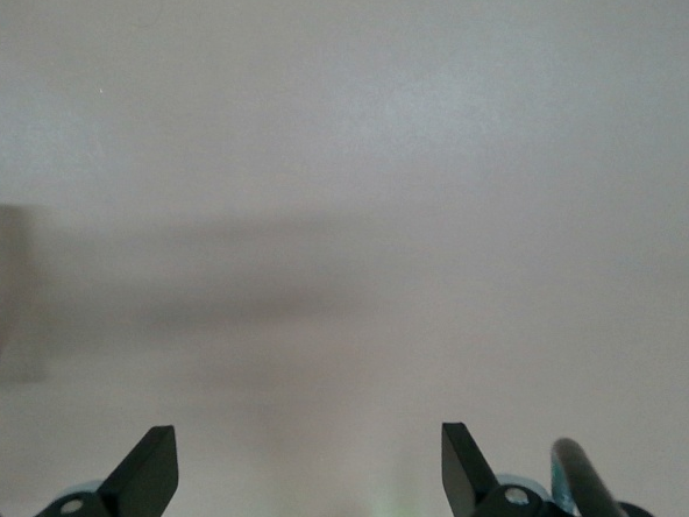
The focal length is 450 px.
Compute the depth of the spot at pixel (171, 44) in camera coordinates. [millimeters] 540 mm
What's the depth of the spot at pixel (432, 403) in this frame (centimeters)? 63.3 cm
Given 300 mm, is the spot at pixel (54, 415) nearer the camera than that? No
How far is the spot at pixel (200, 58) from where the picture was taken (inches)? 21.4 in
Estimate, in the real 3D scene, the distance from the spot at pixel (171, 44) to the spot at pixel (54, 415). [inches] 21.6 in
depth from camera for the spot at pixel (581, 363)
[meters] 0.615 m
